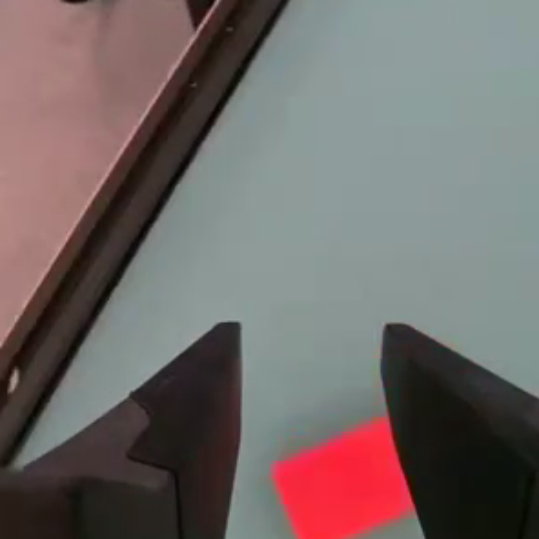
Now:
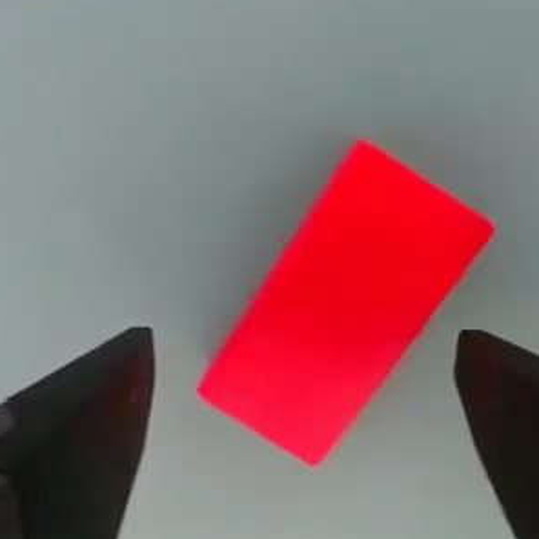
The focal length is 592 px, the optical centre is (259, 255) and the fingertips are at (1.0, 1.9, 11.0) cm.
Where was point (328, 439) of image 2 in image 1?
[331, 536]
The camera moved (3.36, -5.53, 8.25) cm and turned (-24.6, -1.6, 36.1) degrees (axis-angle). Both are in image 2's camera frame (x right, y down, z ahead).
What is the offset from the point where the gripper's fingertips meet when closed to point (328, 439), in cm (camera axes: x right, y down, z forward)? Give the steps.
In image 1: (331, 536)
Lens distortion: small
With the camera's turn undone = (331, 536) rotated by (24.6, 1.6, -36.1) degrees = (407, 187)
Disparity in y = 187 − 439 = -252 px
Pixels from centre = 187 − 255 = -68 px
Depth = (focal length × move down − pixels from centre × move ahead) / disparity = (592 × (-5.53) − (-68) × 8.25) / (-252) = (-3273.76 − (-561)) / (-252) = -2712.76 / (-252) = 10.8 cm
Right of the camera = (x − centre x) × depth / focal length = (328 − 259) × 10.8 / 592 = 1.3 cm
Down from the camera = (y − centre y) × depth / focal length = (439 − 255) × 10.8 / 592 = 3.4 cm
From the fingertips = (right, down, depth) − fingertips = (1.3, 3.4, 10.8) − (1.0, 1.9, 11.0) = (0.3, 1.5, -0.2) cm
Would the fingertips close on that exact spot? maybe
